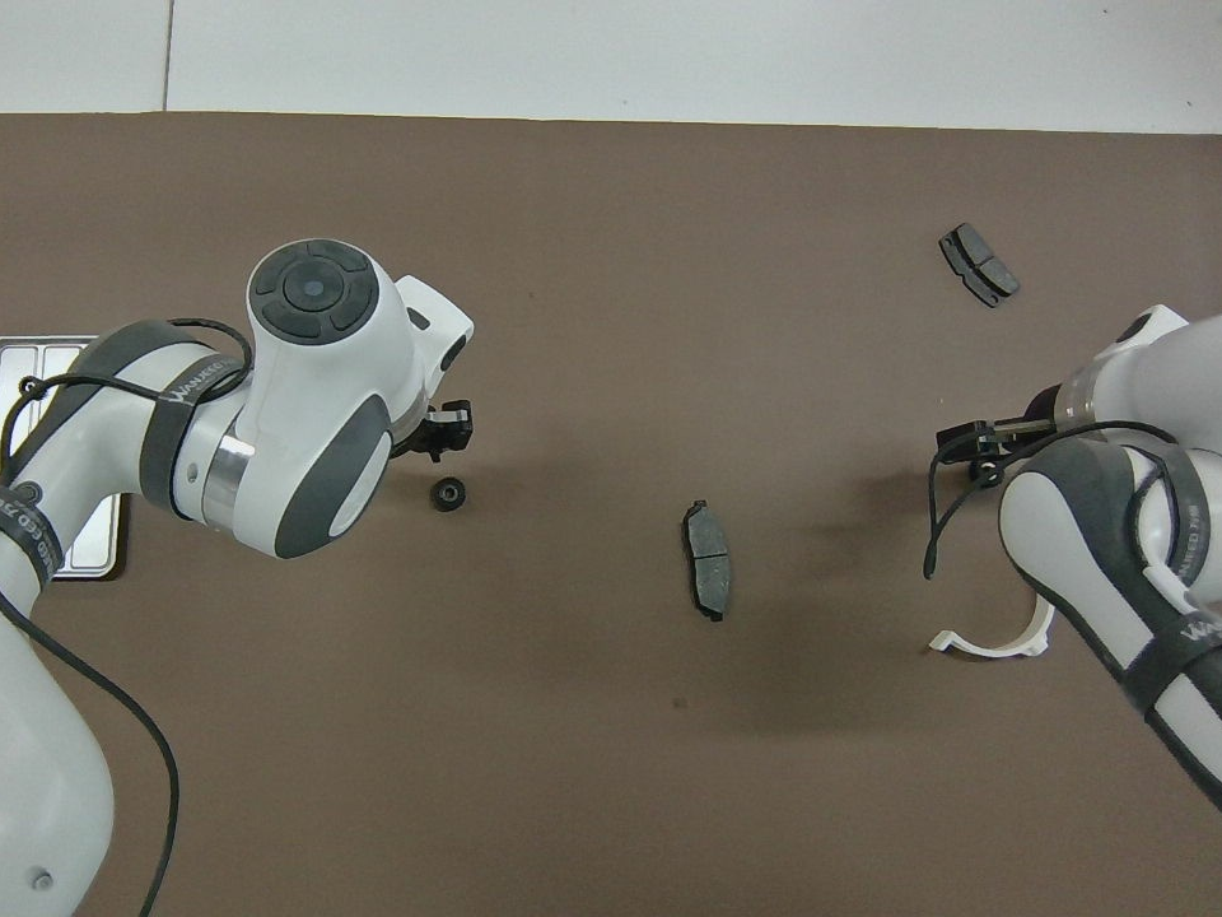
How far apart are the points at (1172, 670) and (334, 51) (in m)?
0.913
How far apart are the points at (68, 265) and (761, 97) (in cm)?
75.3
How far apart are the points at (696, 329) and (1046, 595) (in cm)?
47.0
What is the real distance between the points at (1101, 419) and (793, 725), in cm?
42.0
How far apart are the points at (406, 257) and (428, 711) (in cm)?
45.9
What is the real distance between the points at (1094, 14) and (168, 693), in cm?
121.7
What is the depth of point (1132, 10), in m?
0.963
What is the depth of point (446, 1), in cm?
95.5
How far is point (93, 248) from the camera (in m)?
0.900
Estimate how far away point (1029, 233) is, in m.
0.922
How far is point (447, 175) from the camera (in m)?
0.925
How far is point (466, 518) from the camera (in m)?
0.871
